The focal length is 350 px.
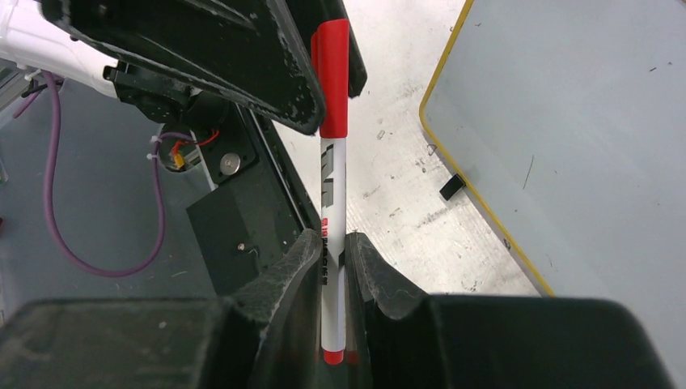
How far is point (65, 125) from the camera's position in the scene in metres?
0.58

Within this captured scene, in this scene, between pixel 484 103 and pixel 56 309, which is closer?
pixel 56 309

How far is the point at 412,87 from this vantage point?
0.40 meters

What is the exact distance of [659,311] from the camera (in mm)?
218

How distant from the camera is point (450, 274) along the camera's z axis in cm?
34.7

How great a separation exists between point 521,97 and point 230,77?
21.0 cm

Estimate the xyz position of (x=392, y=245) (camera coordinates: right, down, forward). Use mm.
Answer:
(55, 55, 371)

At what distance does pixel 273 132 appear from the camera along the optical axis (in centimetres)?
44.7

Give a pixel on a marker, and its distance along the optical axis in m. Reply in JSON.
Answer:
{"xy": [332, 178], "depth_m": 0.133}

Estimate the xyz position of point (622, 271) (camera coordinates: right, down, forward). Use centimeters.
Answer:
(18.7, 5.1, 22.9)

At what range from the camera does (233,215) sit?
439mm

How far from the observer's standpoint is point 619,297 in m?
0.24

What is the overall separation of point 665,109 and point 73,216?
68.1 centimetres

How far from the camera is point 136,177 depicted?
50.6cm

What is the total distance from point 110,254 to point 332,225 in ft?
1.61

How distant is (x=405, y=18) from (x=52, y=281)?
0.62 meters

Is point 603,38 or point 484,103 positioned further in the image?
point 484,103

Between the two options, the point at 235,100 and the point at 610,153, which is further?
the point at 610,153
